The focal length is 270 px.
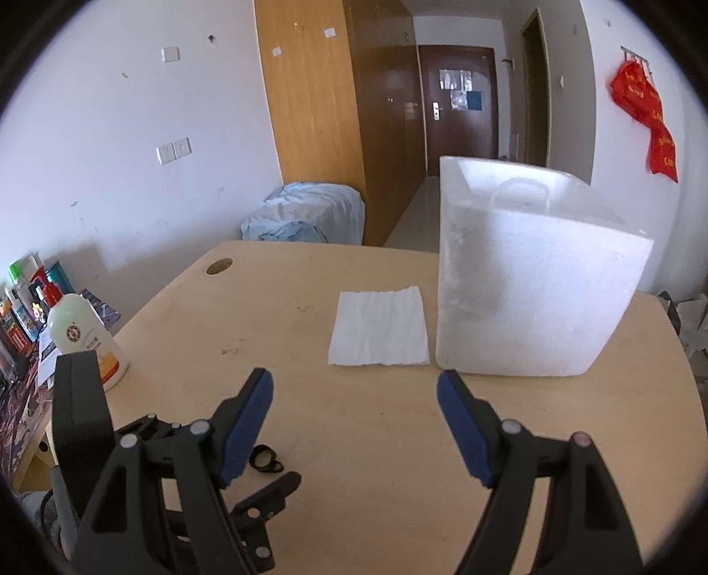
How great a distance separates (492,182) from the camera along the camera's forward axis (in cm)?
25.6

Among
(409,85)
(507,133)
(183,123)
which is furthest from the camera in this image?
(507,133)

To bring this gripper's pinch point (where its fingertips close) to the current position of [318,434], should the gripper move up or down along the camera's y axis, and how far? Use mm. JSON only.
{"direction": "down", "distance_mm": 76}

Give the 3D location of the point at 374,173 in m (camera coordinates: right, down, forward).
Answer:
(0.124, -0.807, 1.586)

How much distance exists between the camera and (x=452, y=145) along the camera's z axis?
308.8 cm

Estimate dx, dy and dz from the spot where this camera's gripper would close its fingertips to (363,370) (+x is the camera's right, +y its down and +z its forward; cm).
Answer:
(0.7, 3.1, 12.7)

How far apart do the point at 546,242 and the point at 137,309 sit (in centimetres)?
128.9

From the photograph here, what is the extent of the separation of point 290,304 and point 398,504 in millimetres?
270

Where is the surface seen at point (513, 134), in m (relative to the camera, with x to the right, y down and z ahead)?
(1.942, -2.026, 2.415)

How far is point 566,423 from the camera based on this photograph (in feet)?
0.555

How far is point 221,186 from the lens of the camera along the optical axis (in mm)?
1199

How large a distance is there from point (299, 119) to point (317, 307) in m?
1.501

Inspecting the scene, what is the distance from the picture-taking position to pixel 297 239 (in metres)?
1.259

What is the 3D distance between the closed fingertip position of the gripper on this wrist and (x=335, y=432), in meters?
0.109

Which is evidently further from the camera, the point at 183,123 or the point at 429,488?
the point at 183,123

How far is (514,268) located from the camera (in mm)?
154

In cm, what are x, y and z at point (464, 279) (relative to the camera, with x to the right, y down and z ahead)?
(7.4, -1.4, 17.2)

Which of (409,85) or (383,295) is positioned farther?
(409,85)

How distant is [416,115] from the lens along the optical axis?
256.7 centimetres

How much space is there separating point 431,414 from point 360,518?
10.4cm

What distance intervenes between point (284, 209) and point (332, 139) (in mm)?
502

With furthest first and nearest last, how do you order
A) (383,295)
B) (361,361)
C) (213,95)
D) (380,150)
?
(380,150), (213,95), (383,295), (361,361)

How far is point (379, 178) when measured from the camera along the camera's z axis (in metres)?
1.674

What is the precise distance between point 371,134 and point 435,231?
97.8 centimetres

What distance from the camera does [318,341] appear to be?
0.294m

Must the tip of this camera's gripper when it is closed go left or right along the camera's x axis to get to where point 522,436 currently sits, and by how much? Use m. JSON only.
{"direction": "right", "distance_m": 0.051}

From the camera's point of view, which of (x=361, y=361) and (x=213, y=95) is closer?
(x=361, y=361)
